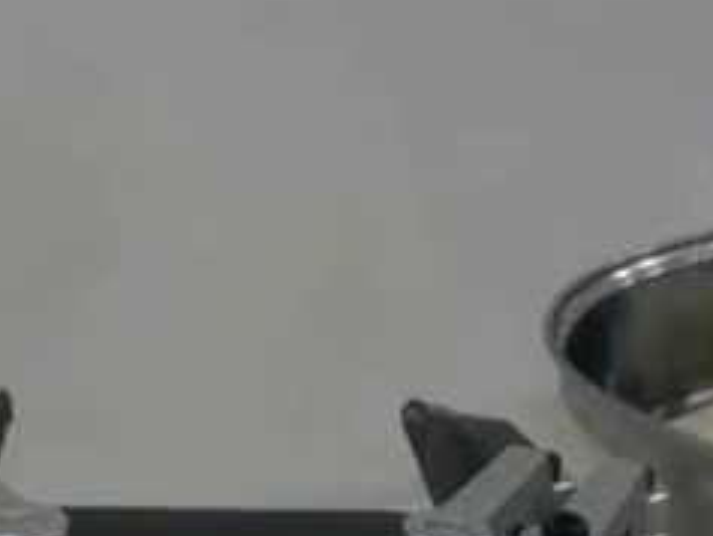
[INFO] pixel (443, 121) ↔ pixel (194, 350) distance (inches): 8.9
[INFO] pixel (446, 269) camera depth (inches): 27.2
[INFO] viewer distance to pixel (179, 281) (inches): 26.2
[INFO] depth at pixel (94, 302) (inches): 26.0
[INFO] camera-to-pixel (275, 311) distance (inches): 26.8
[INFO] viewer distance to pixel (380, 203) (inches): 26.5
